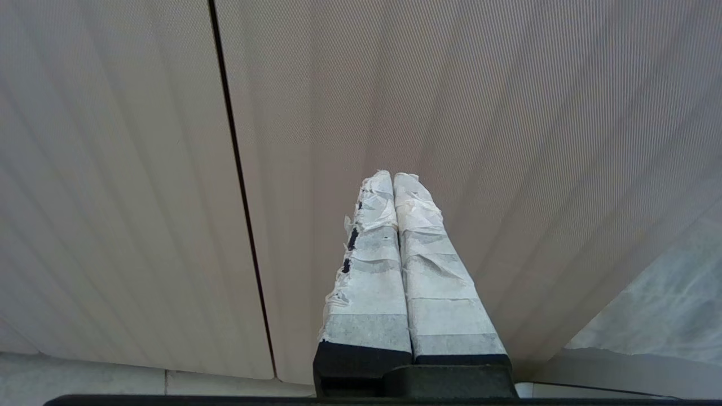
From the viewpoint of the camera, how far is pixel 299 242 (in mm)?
375

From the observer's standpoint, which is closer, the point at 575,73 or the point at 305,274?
the point at 575,73

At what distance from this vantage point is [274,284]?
43.1 centimetres

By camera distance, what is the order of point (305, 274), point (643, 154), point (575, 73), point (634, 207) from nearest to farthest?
1. point (575, 73)
2. point (643, 154)
3. point (634, 207)
4. point (305, 274)

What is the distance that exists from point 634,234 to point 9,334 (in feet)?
2.875

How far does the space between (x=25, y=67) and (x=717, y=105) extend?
48.8cm

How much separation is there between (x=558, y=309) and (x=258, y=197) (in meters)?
0.373

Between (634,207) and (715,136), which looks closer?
(715,136)

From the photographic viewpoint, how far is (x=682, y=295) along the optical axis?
424 mm

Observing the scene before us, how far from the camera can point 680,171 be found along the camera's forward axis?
289mm

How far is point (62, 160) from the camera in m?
0.315

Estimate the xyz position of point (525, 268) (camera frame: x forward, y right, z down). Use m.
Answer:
(0.387, 0.175, 0.064)

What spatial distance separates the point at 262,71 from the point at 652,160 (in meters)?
0.305

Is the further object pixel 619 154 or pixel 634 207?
pixel 634 207

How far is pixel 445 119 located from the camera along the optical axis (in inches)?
10.58

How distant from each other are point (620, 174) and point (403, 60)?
204mm

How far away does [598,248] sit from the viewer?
0.359 meters

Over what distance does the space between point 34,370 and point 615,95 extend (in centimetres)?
95.0

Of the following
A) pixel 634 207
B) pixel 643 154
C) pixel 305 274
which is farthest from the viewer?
pixel 305 274

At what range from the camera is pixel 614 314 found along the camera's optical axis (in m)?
0.454

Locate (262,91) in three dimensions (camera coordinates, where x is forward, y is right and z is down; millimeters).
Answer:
(260, -71, -84)

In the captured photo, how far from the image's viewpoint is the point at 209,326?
51.8 centimetres

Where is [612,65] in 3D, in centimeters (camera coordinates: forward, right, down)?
(23.5, 16.4, -9.4)
